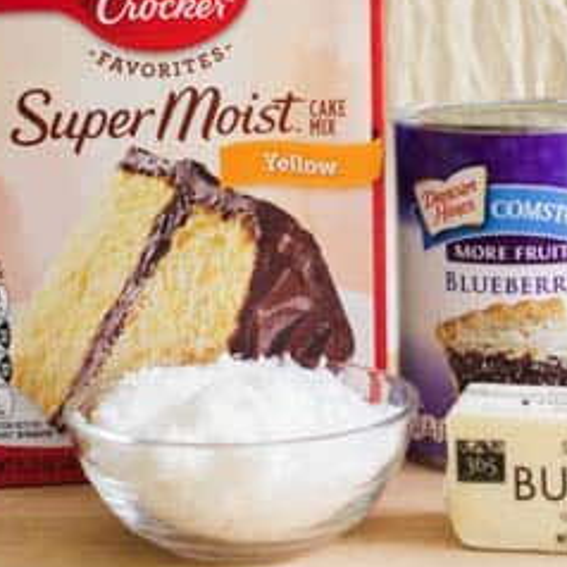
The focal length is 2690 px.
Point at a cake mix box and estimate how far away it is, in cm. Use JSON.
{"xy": [146, 156], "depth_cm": 85.8}
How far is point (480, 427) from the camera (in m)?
0.794
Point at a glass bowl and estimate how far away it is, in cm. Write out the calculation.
Pixel: (248, 477)
Opposite edges: (98, 494), (403, 458)
Size in the image = √((403 − 98)² + (494 − 458)²) = 307 px
True size ≈ 8.9 cm
Depth = focal length × true size ÷ size in the image = 2690 × 8.9 ÷ 307 = 78.0 cm
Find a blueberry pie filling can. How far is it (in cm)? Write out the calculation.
Pixel: (515, 248)
Opposite edges: (439, 463), (544, 101)
Size in the image = √((544 − 439)² + (463 − 101)²) = 377 px
True size ≈ 11.9 cm
Depth = focal length × true size ÷ size in the image = 2690 × 11.9 ÷ 377 = 84.9 cm
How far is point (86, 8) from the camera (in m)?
0.850
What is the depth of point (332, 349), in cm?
87.2
